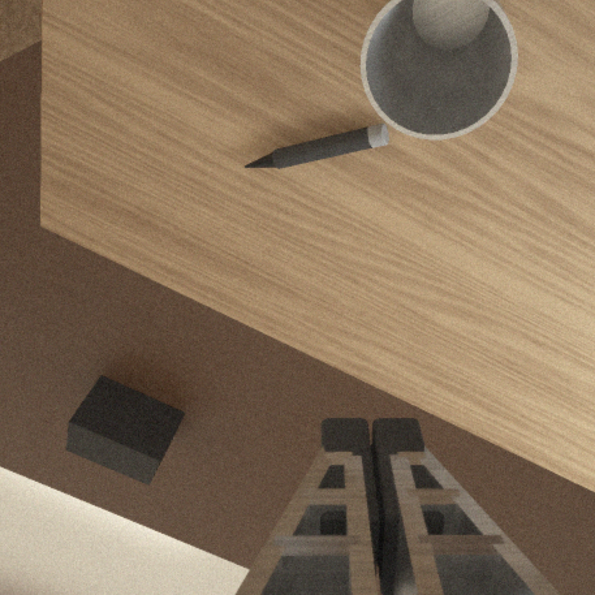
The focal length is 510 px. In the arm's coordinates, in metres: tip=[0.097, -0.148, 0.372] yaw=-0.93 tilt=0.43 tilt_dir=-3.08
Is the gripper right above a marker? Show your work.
Marker: pixel (324, 147)
Spot straight below the gripper: (457, 16)
Offset right in the image ≈ -0.088 m
Offset up in the image ≈ -0.103 m
Image right, in the arm's axes = (cos(yaw), sin(yaw)) = (cos(-0.93), sin(-0.93)) = (0.598, -0.802)
Image up, in the arm's axes = (-sin(yaw), cos(yaw)) = (0.802, 0.598)
Move = offset right × image right + offset up × image up = -0.088 × (0.598, -0.802) + (-0.103) × (0.802, 0.598) = (-0.135, 0.009) m
New position = tip + move = (0.097, -0.148) + (-0.135, 0.009) = (-0.038, -0.139) m
Length of the move = √((-0.135)² + 0.009²) = 0.135 m
Lined up (within 0.02 m)? 0.135 ≥ 0.02, so no
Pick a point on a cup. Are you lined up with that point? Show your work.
Cup: pixel (440, 56)
Spot straight below the gripper: (457, 16)
Offset right in the image ≈ -0.007 m
Offset up in the image ≈ -0.022 m
Image right, in the arm's axes = (cos(yaw), sin(yaw)) = (cos(-0.93), sin(-0.93)) = (0.598, -0.802)
Image up, in the arm's axes = (-sin(yaw), cos(yaw)) = (0.802, 0.598)
Move = offset right × image right + offset up × image up = -0.007 × (0.598, -0.802) + (-0.022) × (0.802, 0.598) = (-0.022, -0.008) m
New position = tip + move = (0.097, -0.148) + (-0.022, -0.008) = (0.075, -0.156) m
Length of the move = √((-0.022)² + (-0.008)²) = 0.023 m
Lined up (within 0.02 m)? 0.023 ≥ 0.02, so no
